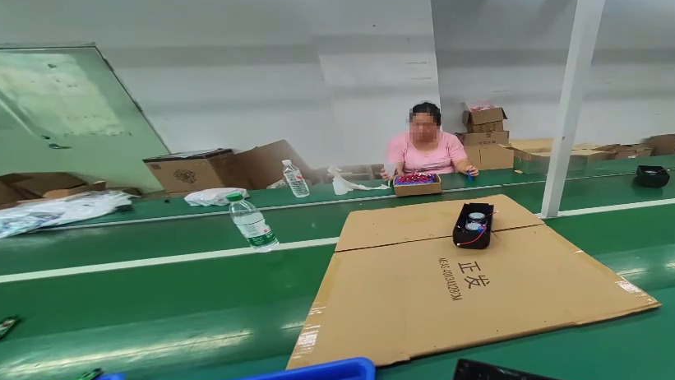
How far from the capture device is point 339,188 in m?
1.338

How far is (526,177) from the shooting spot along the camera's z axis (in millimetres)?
1165

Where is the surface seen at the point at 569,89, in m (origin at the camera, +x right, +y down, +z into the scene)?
(0.539, -0.340, 0.500)

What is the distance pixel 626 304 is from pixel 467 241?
1.150ft

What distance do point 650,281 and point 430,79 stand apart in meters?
2.530

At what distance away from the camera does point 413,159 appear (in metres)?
1.514

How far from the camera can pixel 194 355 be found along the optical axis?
551 mm

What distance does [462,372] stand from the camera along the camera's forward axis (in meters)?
0.266

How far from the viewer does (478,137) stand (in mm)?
2558

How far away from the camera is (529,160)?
110.7cm

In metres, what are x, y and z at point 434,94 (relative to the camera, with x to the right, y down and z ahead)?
(0.846, -1.176, 2.333)

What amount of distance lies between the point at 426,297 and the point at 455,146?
1309 millimetres

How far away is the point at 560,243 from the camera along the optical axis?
493 millimetres

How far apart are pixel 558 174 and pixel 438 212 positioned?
1.365ft

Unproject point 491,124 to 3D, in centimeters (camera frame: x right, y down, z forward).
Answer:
(167.1, -104.5, 265.7)

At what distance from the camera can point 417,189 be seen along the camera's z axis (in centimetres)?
106.9
